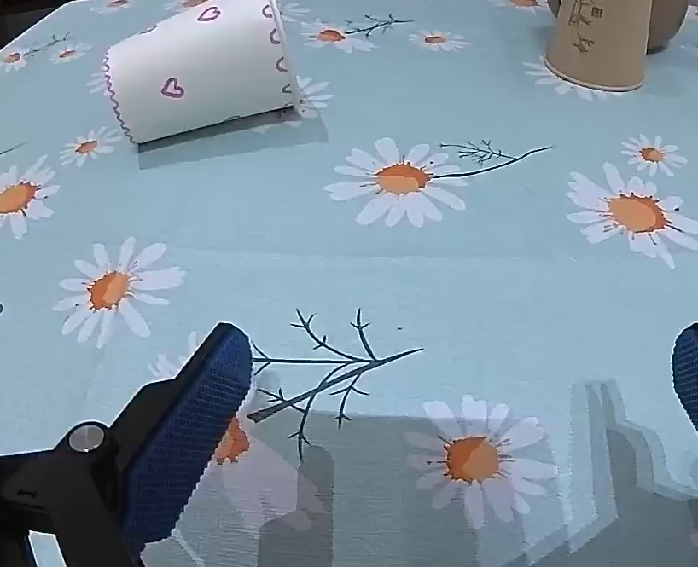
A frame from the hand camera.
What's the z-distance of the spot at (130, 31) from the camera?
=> 38.4 cm
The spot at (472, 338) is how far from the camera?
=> 16.7 cm
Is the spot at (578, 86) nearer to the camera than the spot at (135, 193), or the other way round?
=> the spot at (135, 193)
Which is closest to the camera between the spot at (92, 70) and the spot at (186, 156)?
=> the spot at (186, 156)
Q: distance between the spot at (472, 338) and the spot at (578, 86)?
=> 20.2 cm
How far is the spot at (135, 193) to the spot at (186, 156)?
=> 3.4 cm
